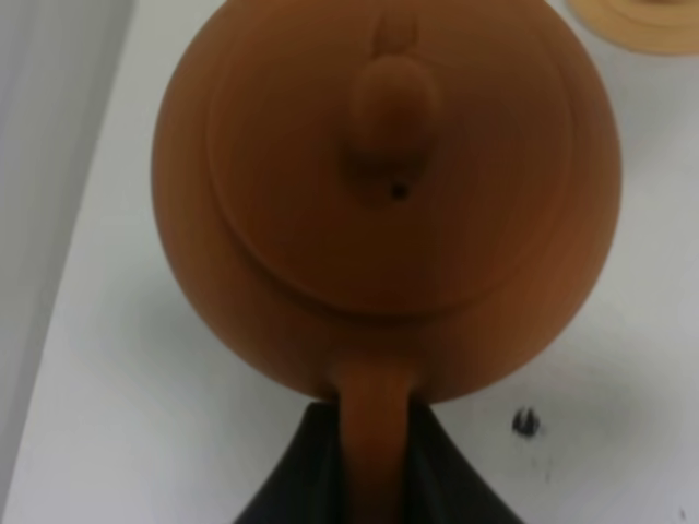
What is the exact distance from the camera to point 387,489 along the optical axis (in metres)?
0.091

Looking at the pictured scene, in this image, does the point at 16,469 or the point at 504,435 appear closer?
the point at 504,435

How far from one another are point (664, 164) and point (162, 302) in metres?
0.184

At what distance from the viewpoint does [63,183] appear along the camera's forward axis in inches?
11.54

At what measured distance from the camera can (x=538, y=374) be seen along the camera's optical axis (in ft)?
0.645

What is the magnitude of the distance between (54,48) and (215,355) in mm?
161

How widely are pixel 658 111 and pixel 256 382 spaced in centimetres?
15.7

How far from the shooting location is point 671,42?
0.621 ft

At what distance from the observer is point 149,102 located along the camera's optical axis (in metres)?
0.276

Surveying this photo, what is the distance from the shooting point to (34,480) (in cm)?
28.8

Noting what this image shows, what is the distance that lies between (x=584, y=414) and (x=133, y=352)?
172 millimetres

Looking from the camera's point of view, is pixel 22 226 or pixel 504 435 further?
pixel 22 226

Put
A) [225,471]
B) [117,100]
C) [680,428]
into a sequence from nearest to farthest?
1. [680,428]
2. [225,471]
3. [117,100]

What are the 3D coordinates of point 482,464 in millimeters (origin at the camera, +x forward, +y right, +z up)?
(201, 40, -62)

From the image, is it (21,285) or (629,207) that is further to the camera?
(21,285)

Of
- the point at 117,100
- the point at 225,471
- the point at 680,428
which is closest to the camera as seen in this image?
the point at 680,428

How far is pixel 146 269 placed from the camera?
269mm

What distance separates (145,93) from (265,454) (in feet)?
0.507

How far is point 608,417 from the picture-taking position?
187 mm

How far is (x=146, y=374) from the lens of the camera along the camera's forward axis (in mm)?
264

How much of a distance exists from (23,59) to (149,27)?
6.1 centimetres

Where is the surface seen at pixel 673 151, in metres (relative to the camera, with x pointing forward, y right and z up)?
(0.188, 0.091, 0.030)

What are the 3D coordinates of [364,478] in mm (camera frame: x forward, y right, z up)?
(91, 2, -30)
